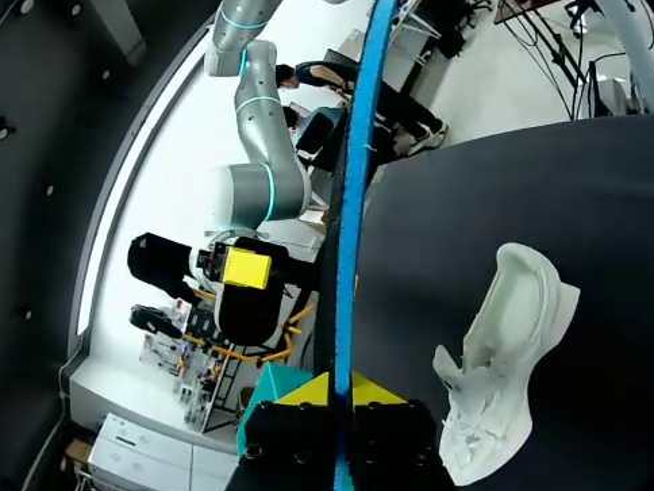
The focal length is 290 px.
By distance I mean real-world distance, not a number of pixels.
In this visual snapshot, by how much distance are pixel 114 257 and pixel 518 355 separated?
3674 mm

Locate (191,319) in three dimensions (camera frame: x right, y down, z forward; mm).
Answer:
(-1369, 719, 2562)

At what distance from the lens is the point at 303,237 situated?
129.00 inches

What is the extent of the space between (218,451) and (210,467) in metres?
0.316

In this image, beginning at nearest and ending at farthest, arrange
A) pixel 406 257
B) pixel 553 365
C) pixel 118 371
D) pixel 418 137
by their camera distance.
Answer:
pixel 553 365 < pixel 406 257 < pixel 418 137 < pixel 118 371

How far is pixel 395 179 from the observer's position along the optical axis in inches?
33.31

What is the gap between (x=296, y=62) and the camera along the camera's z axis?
2950 mm

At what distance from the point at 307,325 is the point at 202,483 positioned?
2603 mm

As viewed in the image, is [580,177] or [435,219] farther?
[435,219]

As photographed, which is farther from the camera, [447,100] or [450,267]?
[447,100]

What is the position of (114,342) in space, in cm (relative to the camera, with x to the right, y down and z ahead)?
(-277.2, 118.0, 276.7)

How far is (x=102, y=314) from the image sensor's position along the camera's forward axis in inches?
106.43

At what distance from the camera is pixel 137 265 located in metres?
1.795

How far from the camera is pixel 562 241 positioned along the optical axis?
0.282 meters

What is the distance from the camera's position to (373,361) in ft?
1.796

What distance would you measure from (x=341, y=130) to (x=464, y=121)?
44.71 inches

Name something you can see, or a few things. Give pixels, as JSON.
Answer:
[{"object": "insole", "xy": [347, 177]}]

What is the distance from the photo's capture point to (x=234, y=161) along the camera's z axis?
2931 millimetres
